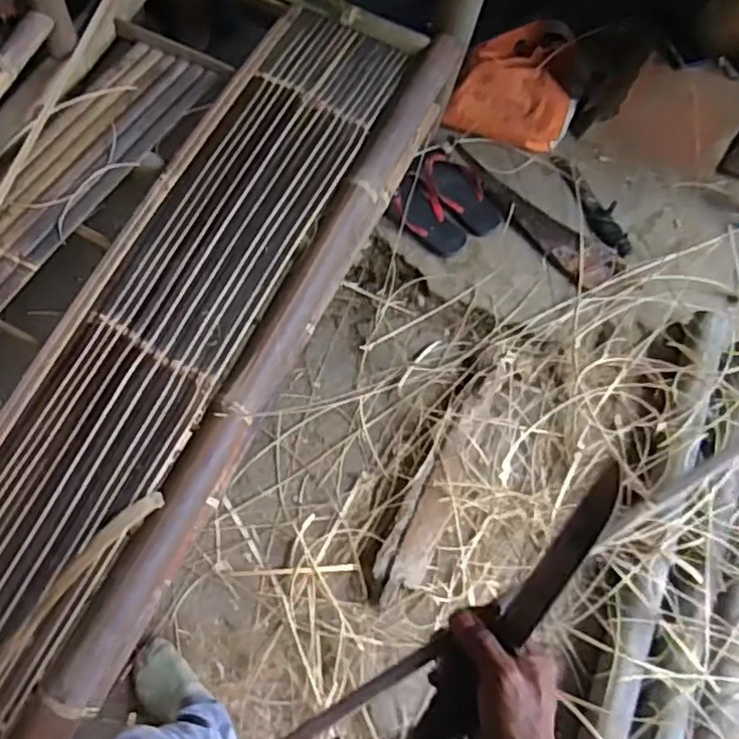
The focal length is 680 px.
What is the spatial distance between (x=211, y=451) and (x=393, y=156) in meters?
0.615

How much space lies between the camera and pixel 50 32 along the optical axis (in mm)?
1094

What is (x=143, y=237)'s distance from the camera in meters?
1.089

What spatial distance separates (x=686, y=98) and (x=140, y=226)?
111.6 cm

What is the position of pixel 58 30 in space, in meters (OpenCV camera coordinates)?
(-0.527, -0.567, 1.105)

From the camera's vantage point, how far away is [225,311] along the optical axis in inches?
42.01

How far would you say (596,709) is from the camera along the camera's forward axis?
3.791 feet

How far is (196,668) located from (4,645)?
0.412 metres

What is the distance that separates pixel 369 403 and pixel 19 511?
0.686 m

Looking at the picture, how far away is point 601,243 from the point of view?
152.8 centimetres

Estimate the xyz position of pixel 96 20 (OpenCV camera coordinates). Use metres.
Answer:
(-0.494, -0.618, 1.181)

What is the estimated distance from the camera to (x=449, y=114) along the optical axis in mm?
1552

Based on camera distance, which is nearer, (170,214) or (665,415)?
(170,214)

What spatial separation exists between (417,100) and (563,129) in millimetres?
450

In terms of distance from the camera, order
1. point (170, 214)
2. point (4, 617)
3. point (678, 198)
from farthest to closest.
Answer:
point (678, 198) → point (170, 214) → point (4, 617)

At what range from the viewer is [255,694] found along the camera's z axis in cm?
117.8

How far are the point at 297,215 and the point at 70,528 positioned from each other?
61.0 cm

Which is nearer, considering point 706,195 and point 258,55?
point 258,55

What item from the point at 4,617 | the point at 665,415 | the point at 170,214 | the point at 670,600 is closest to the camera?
the point at 4,617

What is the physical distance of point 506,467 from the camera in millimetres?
1348

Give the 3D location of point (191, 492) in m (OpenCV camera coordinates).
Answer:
(-0.272, 0.184, 0.984)

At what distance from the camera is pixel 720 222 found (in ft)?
5.185

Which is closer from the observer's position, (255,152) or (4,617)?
(4,617)
